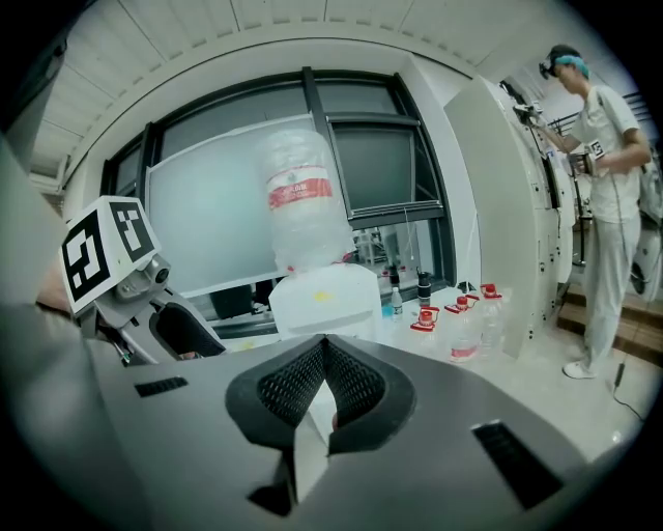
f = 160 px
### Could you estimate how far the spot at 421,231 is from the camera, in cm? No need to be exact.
I'd say 148cm.

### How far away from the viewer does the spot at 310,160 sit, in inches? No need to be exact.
Around 16in.

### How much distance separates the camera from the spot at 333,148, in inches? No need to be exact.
Around 38in.

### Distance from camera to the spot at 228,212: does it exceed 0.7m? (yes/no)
Yes.

